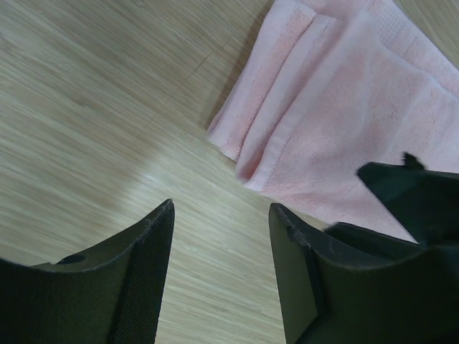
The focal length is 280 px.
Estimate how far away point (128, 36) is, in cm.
21.6
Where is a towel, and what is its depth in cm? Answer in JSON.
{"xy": [343, 87], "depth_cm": 26.2}
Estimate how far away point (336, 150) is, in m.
0.278
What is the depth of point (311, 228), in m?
0.106
